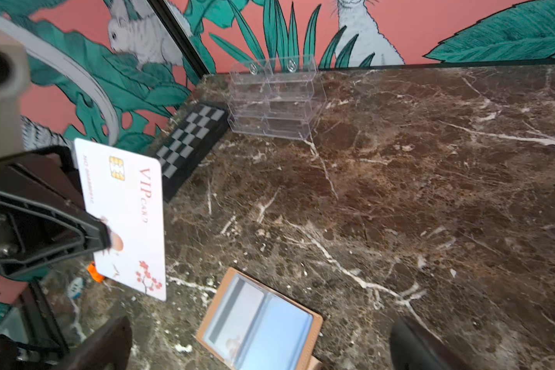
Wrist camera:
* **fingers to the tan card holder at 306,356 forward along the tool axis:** 12.3 cm
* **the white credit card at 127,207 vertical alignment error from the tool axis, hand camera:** up: 1.2 cm
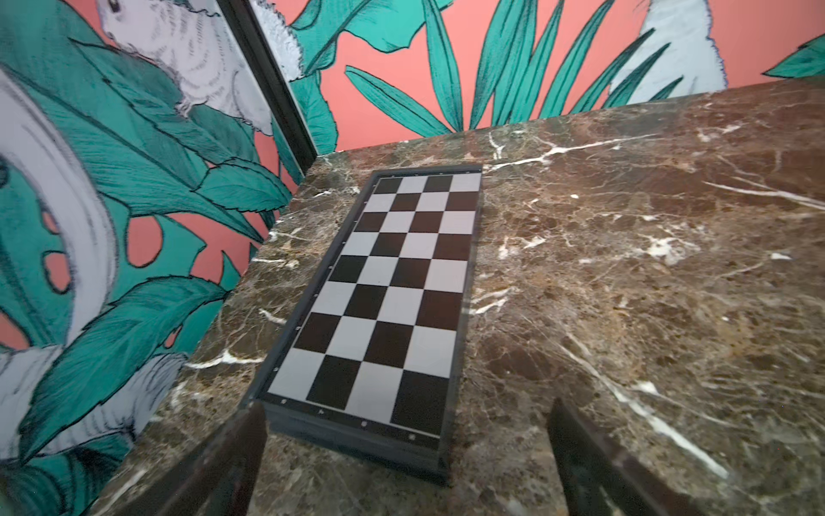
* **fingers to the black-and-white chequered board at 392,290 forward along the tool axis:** 11.5 cm
